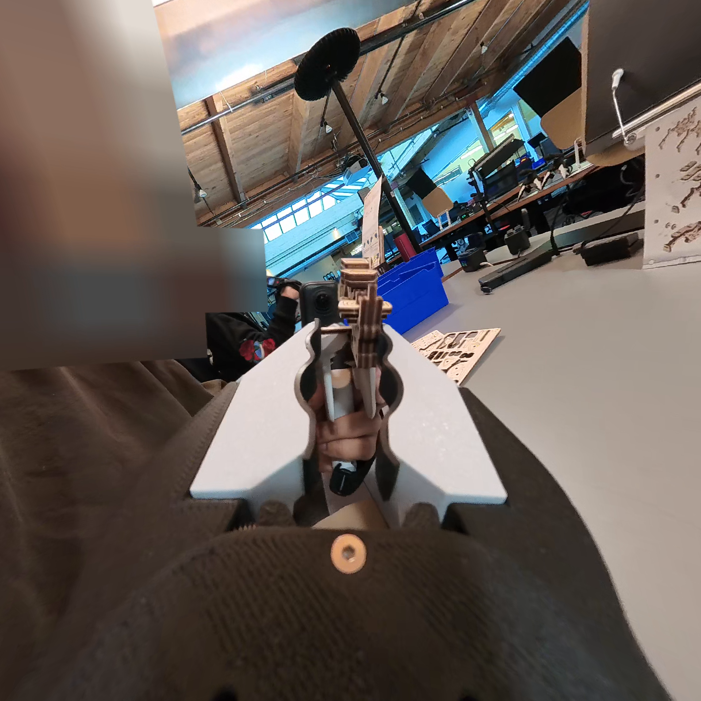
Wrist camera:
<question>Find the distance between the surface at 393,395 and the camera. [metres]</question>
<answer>0.100m.</answer>
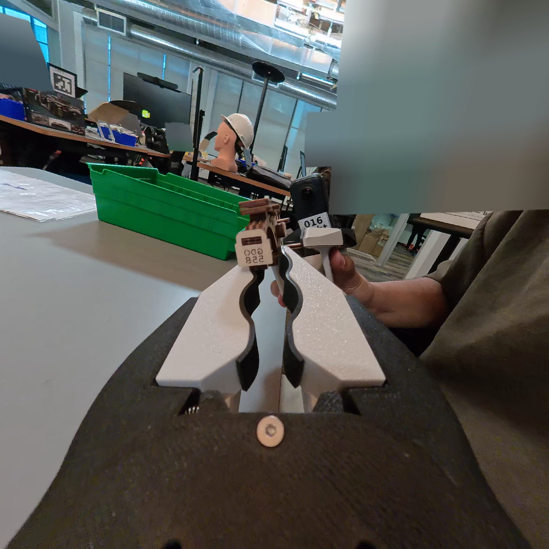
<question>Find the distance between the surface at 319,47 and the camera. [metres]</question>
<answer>3.573m.</answer>
